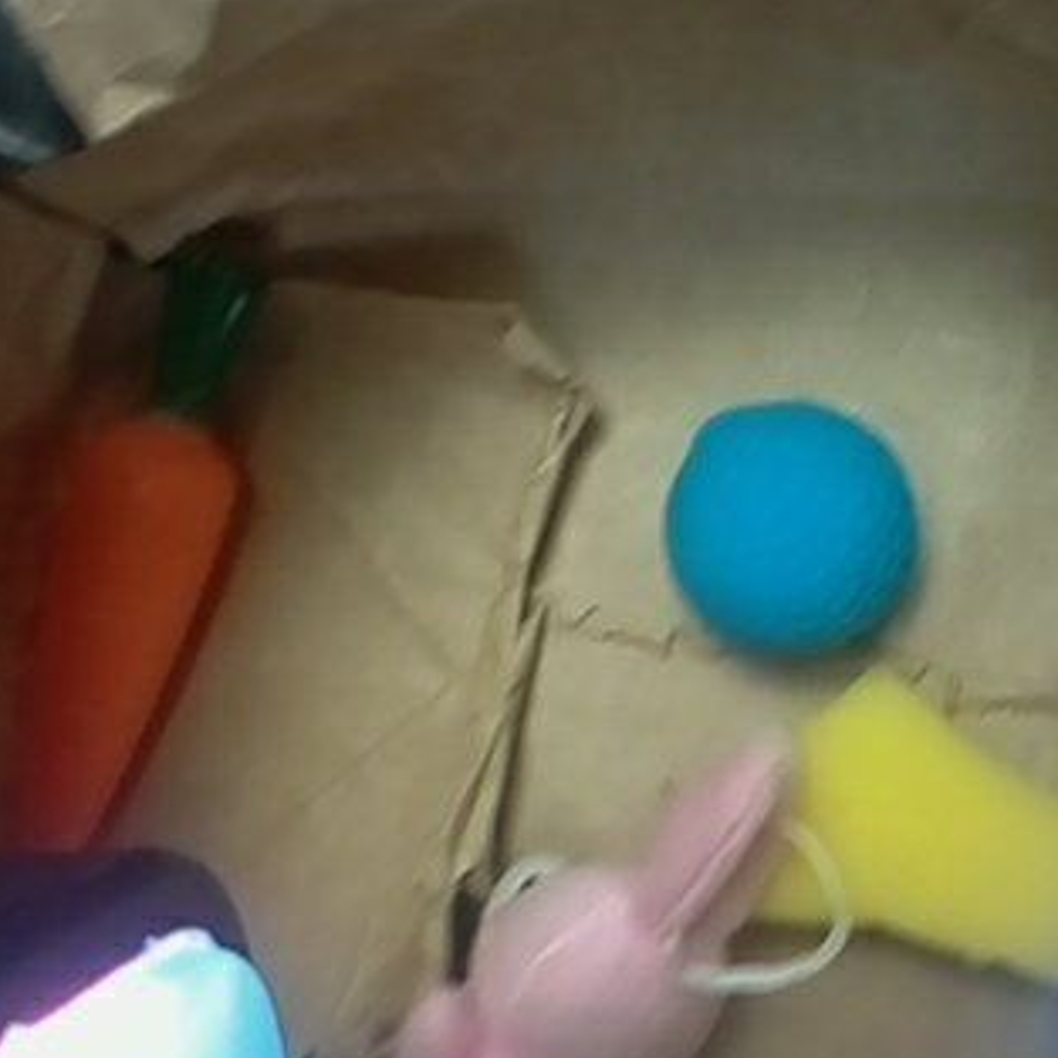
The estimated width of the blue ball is 40 mm.
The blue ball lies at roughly 173 mm from the camera.
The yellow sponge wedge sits 166 mm from the camera.
